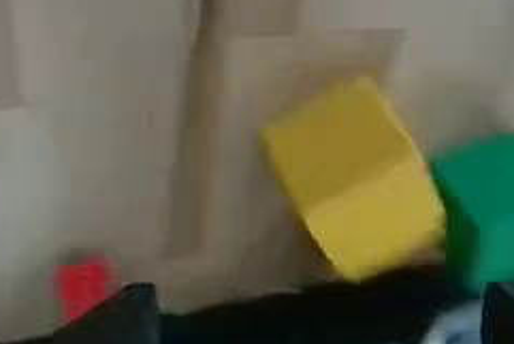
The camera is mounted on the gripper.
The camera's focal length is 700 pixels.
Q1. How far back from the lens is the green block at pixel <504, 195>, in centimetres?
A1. Depth: 19.7 cm.

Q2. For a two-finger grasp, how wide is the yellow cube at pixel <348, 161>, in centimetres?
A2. Best guess: 3.3 cm.

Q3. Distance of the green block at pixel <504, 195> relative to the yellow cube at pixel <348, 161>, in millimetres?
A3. About 55 mm.

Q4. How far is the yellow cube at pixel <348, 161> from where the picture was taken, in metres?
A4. About 0.170 m.

